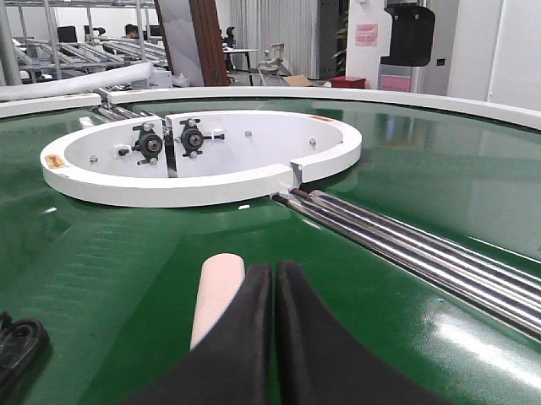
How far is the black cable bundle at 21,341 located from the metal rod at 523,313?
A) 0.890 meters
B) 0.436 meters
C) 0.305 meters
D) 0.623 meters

B)

